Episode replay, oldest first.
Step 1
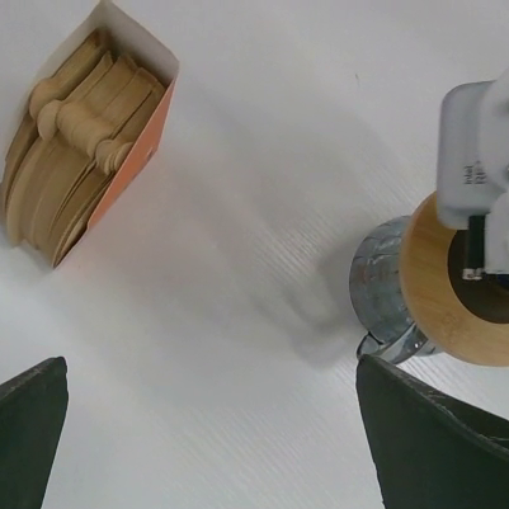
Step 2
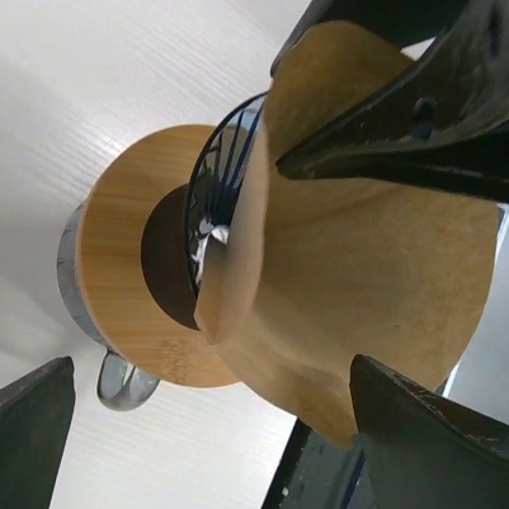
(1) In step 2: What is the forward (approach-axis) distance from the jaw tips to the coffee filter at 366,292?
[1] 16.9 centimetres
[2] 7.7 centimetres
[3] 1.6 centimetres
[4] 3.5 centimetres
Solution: 4
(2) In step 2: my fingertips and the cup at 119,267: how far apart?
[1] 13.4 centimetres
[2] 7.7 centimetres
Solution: 2
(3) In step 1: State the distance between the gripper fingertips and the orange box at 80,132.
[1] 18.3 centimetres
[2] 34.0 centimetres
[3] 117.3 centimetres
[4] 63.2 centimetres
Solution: 1
